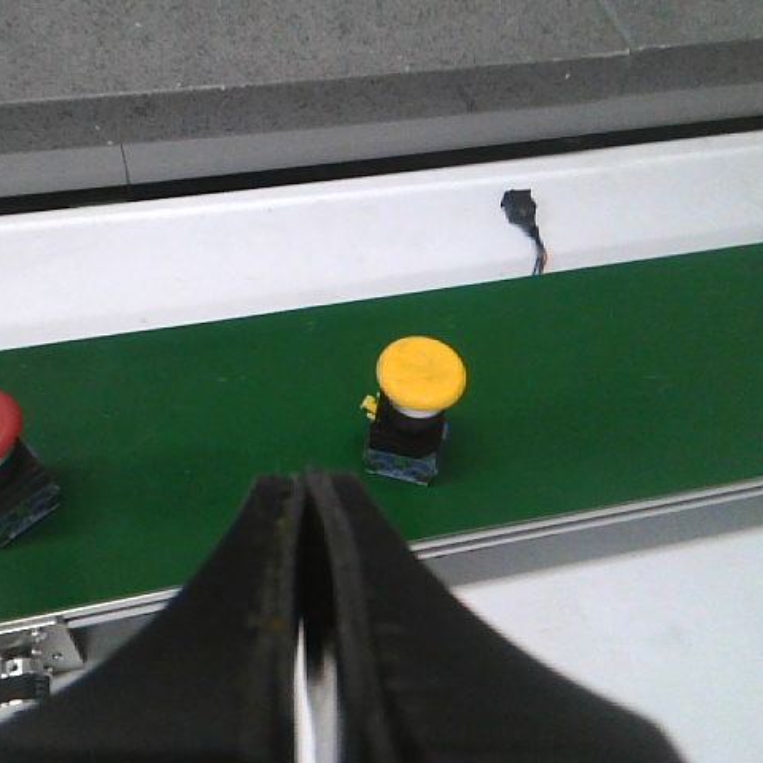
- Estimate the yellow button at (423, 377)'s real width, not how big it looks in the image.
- 38 mm
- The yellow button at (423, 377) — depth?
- 330 mm
